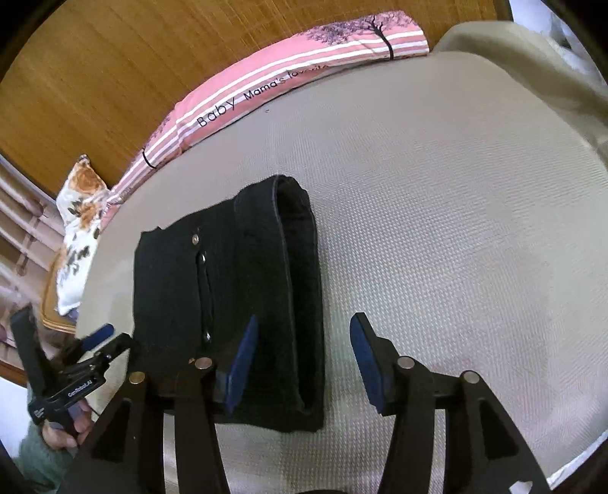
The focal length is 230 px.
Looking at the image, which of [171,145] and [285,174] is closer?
[285,174]

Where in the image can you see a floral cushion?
(82, 212)

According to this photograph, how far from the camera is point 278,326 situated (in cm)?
13.9

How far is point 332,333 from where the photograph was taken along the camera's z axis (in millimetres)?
161

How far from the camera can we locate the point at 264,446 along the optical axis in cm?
13.7

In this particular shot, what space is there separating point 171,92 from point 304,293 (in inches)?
26.38

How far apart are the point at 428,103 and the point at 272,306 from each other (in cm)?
29.5

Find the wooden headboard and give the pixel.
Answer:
(114, 76)

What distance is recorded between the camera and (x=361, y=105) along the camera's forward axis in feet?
0.859

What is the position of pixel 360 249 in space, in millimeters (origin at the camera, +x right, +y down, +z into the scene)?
(46, -6, 180)

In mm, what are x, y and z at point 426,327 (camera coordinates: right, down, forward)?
(82, 46, 135)

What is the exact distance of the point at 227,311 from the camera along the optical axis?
6.48 inches

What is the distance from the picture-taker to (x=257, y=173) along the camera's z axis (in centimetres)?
28.2

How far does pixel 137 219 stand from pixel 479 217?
58.2 cm

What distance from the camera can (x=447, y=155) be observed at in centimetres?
17.7

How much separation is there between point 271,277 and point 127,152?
2.721 feet

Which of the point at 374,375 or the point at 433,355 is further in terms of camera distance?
the point at 433,355

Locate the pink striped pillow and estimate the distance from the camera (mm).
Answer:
(288, 76), 323 mm

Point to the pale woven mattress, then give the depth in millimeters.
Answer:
(436, 227), 158 millimeters

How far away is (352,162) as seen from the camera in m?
0.223

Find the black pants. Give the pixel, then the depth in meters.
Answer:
(227,304), 0.165 meters

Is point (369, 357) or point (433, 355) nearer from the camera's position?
point (369, 357)
